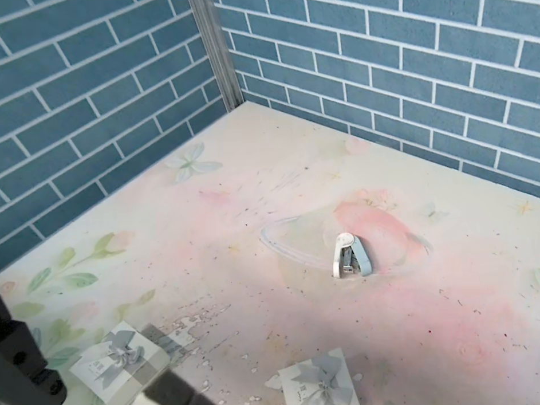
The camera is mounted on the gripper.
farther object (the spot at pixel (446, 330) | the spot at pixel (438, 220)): spot at pixel (438, 220)
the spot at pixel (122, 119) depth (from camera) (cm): 85.9
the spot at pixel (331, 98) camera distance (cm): 81.1
